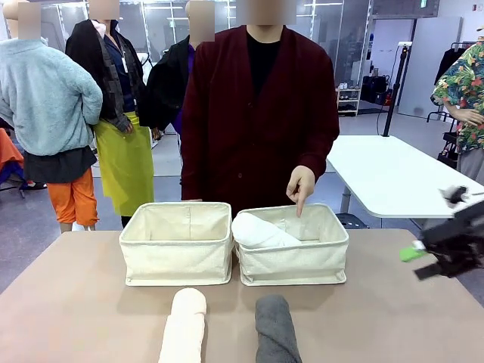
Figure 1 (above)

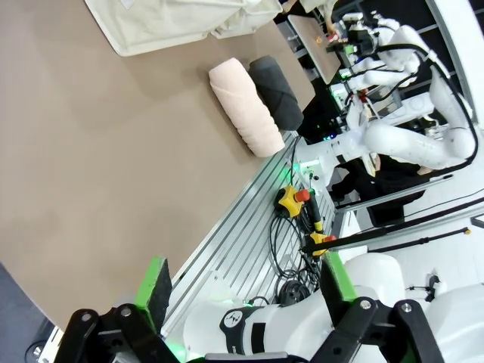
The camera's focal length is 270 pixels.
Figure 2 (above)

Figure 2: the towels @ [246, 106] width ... 75 mm
